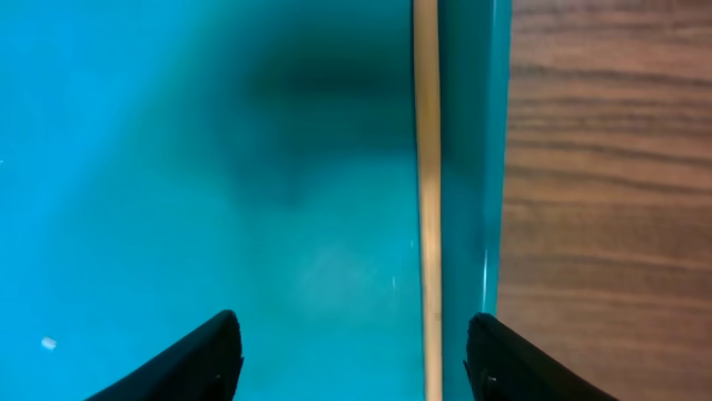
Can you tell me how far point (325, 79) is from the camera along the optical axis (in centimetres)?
10.9

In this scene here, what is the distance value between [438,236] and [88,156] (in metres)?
0.124

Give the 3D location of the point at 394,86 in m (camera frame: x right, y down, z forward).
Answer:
(0.013, -0.034, 0.109)

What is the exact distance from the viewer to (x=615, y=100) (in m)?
0.107

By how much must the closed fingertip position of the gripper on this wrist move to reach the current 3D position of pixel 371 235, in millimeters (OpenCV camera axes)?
(7, -22, 32)

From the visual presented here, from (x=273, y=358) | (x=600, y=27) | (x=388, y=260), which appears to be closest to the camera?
(x=600, y=27)

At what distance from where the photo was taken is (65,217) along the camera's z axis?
13.3 centimetres

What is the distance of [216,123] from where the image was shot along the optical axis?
116 millimetres

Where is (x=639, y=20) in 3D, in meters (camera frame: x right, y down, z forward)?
(0.079, -0.049, 0.099)

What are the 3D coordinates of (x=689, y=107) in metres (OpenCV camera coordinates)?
(0.100, -0.027, 0.106)

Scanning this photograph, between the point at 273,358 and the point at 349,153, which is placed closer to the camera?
the point at 349,153

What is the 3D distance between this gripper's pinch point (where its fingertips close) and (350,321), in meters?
0.048

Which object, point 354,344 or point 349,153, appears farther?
point 354,344

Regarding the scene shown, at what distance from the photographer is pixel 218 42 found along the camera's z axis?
107 mm

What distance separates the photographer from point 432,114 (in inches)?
4.30

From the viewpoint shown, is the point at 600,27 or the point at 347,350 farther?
the point at 347,350

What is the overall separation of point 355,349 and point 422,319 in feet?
0.100

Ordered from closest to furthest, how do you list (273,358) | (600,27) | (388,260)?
(600,27)
(388,260)
(273,358)

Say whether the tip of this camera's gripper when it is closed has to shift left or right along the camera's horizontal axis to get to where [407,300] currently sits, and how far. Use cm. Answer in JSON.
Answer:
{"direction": "right", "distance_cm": 2.1}

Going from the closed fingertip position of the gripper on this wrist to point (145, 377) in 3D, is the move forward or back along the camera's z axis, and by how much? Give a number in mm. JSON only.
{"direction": "back", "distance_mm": 34}

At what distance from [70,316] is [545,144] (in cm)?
19.6

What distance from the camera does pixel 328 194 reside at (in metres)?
0.123

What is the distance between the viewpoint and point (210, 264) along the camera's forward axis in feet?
0.447

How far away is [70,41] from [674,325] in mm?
228

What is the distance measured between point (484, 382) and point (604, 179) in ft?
0.254

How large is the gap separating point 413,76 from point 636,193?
0.083 m

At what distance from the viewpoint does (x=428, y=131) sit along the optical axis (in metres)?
0.111
